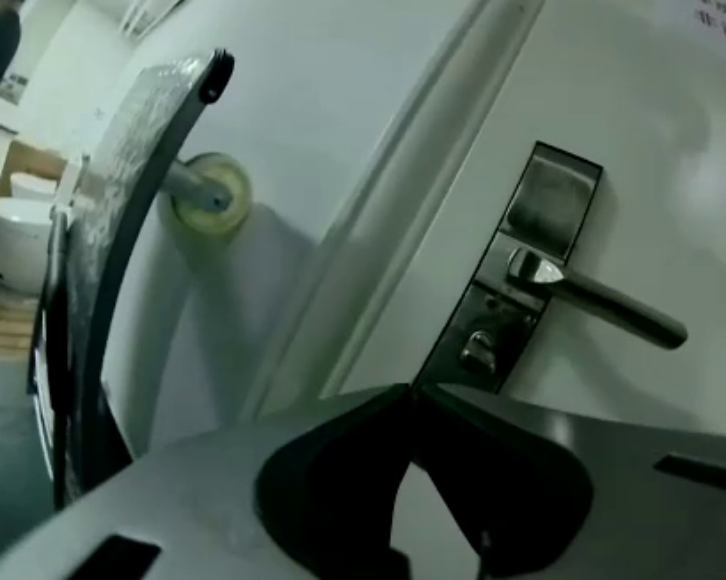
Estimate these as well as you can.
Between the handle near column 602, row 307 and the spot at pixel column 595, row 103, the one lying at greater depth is the spot at pixel column 595, row 103.
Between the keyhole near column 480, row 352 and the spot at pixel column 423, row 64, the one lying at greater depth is the spot at pixel column 423, row 64.
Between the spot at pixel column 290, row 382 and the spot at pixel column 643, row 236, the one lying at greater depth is the spot at pixel column 290, row 382.
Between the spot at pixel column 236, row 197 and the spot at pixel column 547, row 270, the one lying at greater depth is the spot at pixel column 236, row 197.
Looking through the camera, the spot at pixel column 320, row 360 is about 304 mm away.
